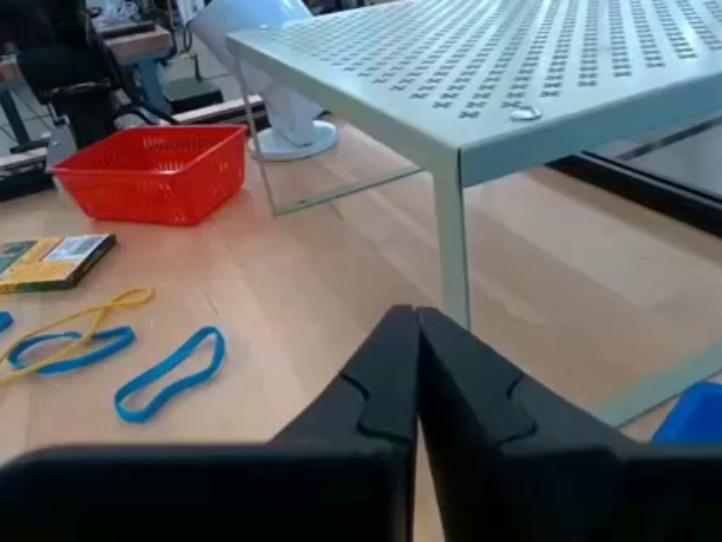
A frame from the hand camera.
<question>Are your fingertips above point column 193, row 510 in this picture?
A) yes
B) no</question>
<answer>A)</answer>
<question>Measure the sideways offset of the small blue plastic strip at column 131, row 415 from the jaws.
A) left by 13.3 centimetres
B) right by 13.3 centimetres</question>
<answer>A)</answer>
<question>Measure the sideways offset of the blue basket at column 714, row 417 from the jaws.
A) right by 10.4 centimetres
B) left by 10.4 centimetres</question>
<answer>A)</answer>
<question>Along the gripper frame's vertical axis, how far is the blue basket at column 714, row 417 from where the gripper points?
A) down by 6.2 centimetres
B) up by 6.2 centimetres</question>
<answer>A)</answer>
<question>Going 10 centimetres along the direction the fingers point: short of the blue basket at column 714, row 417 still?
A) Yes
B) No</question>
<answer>B)</answer>
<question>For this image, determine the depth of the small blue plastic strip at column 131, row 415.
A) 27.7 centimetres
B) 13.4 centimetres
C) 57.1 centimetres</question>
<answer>A)</answer>
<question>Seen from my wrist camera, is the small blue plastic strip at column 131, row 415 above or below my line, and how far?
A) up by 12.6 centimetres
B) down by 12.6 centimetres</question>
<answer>B)</answer>
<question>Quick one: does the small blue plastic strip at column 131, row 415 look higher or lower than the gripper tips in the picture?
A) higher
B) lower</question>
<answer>B)</answer>
